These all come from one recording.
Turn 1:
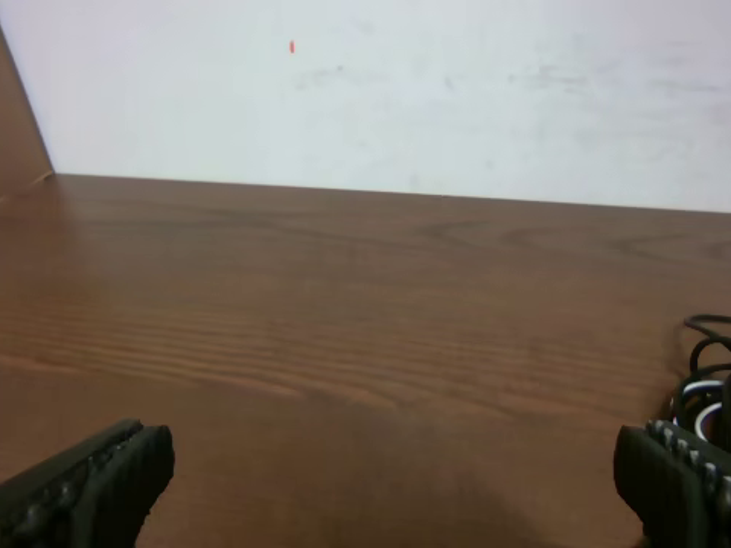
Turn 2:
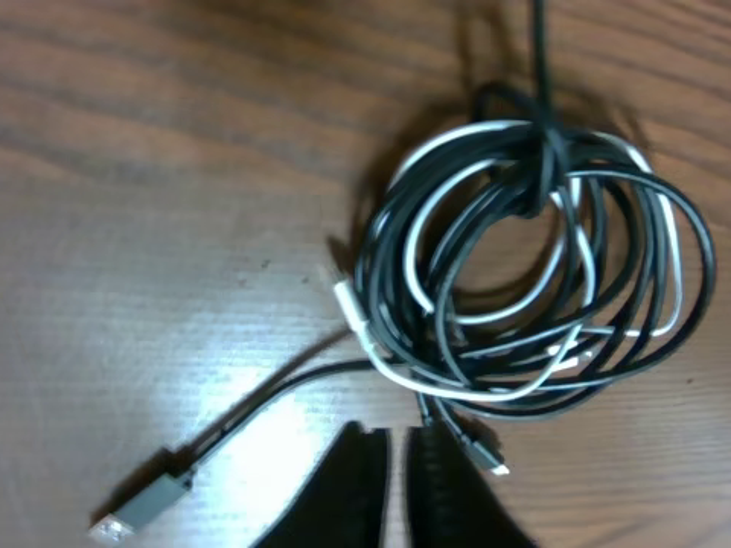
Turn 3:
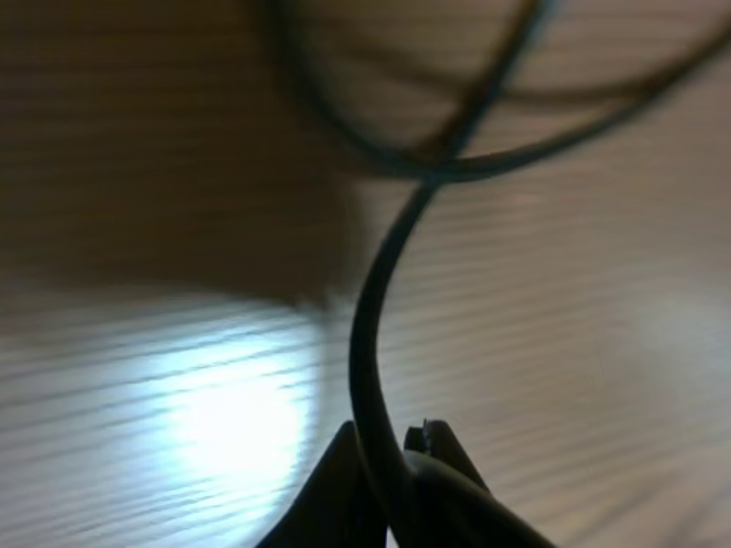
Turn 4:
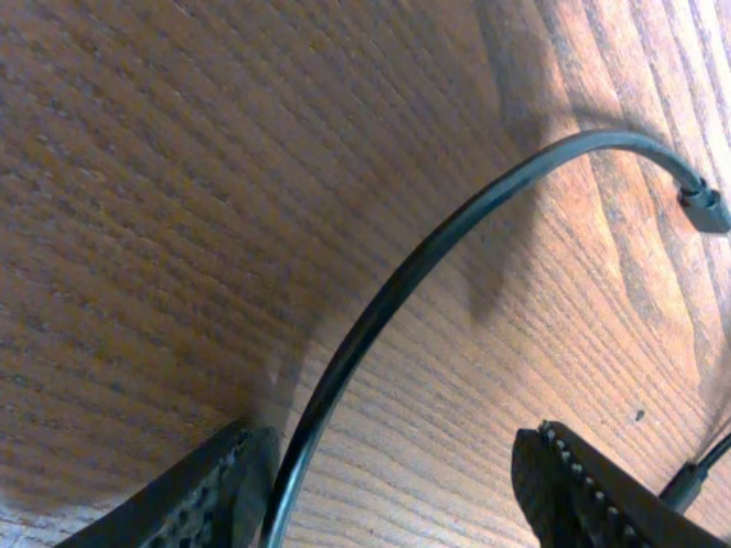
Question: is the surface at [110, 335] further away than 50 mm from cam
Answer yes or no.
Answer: yes

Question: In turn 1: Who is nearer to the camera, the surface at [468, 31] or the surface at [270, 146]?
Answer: Of the surface at [468, 31] and the surface at [270, 146], the lower depth value goes to the surface at [468, 31].

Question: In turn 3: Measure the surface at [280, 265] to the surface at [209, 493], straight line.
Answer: The direct distance between the surface at [280, 265] and the surface at [209, 493] works out to 62 mm.

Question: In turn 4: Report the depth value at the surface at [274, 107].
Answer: The surface at [274, 107] sits 81 mm from the camera.

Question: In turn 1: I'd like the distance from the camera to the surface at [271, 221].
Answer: Along the camera's viewing axis, the surface at [271, 221] is 556 mm out.

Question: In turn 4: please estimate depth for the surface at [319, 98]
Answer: The range from the camera to the surface at [319, 98] is 84 mm.

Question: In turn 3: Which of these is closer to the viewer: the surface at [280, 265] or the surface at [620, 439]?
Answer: Between the surface at [280, 265] and the surface at [620, 439], the one more in the foreground is the surface at [280, 265].

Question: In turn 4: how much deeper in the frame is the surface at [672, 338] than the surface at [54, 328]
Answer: The surface at [672, 338] is more remote from the camera than the surface at [54, 328] by 93 mm.

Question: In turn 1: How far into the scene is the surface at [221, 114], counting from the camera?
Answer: Measured from the camera, the surface at [221, 114] is 603 mm away.

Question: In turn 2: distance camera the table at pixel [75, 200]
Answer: The table at pixel [75, 200] is at a depth of 161 mm.

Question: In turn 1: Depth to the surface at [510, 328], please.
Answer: Along the camera's viewing axis, the surface at [510, 328] is 383 mm out.

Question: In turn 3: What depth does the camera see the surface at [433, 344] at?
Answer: From the look of it, the surface at [433, 344] is 131 mm from the camera.

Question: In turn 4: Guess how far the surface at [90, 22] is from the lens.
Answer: From the lens, the surface at [90, 22] is about 67 mm away.

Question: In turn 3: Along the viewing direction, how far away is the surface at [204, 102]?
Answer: The estimated depth of the surface at [204, 102] from the camera is 95 mm.

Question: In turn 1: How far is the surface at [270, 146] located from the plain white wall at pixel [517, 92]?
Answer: The vector from the surface at [270, 146] to the plain white wall at pixel [517, 92] has a length of 296 mm.

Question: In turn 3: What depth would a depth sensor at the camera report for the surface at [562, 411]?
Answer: From the lens, the surface at [562, 411] is about 157 mm away.

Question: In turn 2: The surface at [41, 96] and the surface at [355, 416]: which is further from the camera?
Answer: When the surface at [41, 96] and the surface at [355, 416] are compared by camera distance, the farther is the surface at [355, 416].

